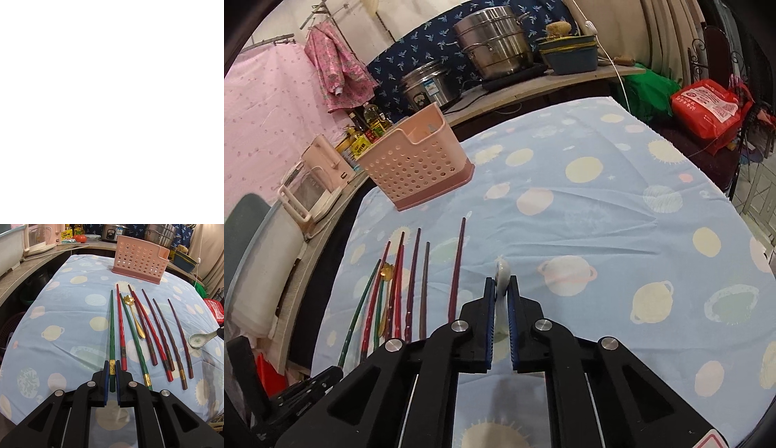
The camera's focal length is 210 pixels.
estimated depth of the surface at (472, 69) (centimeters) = 96.8
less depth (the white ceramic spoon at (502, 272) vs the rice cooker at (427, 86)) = white ceramic spoon
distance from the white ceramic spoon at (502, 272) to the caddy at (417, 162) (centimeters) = 29.7
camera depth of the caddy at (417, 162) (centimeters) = 33.2
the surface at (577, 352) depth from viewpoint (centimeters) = 6.1
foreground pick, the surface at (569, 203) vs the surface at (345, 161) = surface at (569, 203)
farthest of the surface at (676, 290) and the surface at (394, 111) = surface at (394, 111)
